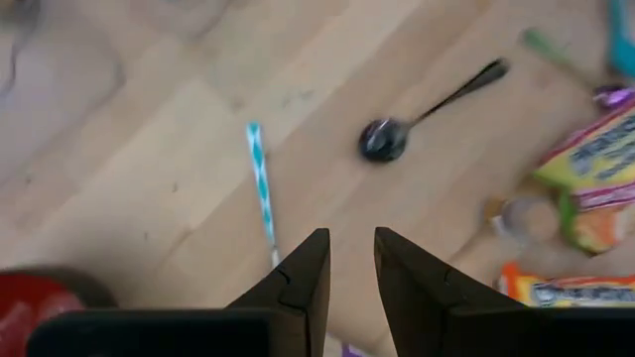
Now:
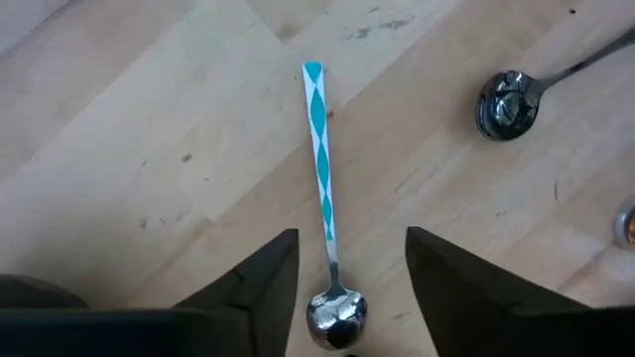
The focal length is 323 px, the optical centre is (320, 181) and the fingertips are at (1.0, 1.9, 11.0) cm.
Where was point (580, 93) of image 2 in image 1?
[435, 129]
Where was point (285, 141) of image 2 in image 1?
[237, 174]
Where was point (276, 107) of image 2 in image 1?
[230, 153]
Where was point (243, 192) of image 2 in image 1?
[212, 209]
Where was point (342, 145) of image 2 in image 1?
[276, 174]
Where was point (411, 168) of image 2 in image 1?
[325, 186]
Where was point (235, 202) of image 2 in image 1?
[207, 216]
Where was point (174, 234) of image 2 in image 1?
[167, 239]
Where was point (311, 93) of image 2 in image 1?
[252, 142]
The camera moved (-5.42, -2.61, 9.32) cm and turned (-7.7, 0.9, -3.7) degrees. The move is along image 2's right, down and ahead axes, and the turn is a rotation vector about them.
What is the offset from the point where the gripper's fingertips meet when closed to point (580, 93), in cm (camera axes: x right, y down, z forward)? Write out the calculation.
Same point in image 1: (435, 129)
Lens distortion: small
With the camera's turn undone = (435, 129) rotated by (7.7, -0.9, 3.7) degrees = (437, 91)
Parallax in x = 437 − 580 = -143 px
Pixels from centre = 437 − 320 = 117 px
Depth = (focal length × move right − pixels from centre × move ahead) / parallax = (323 × (-5.42) − 117 × 9.32) / (-143) = (-1750.66 − 1090.44) / (-143) = -2841.1 / (-143) = 19.9 cm
Right of the camera ≈ 16.3 cm
Down from the camera ≈ -5.5 cm
Offset = (right, down, depth) − fingertips = (16.3, -5.5, 19.9) − (1.0, 1.9, 11.0) = (15.3, -7.4, 8.9) cm
If I closed now, would that point be between the fingertips? no
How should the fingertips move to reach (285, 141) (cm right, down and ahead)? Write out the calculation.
Same point in image 1: (237, 174)
Lens distortion: small
With the camera's turn undone = (237, 174) rotated by (7.7, -0.9, 3.7) degrees = (232, 124)
Parallax in x = 232 − 285 = -53 px
Pixels from centre = 232 − 320 = -88 px
Depth = (focal length × move right − pixels from centre × move ahead) / parallax = (323 × (-5.42) − (-88) × 9.32) / (-53) = (-1750.66 − (-820.16)) / (-53) = -930.5 / (-53) = 17.6 cm
Right of the camera = (x − centre x) × depth / focal length = (285 − 320) × 17.6 / 323 = -1.9 cm
Down from the camera = (y − centre y) × depth / focal length = (141 − 181) × 17.6 / 323 = -2.2 cm
Offset = (right, down, depth) − fingertips = (-1.9, -2.2, 17.6) − (1.0, 1.9, 11.0) = (-2.9, -4.1, 6.6) cm
If I closed now, would that point be between the fingertips? no
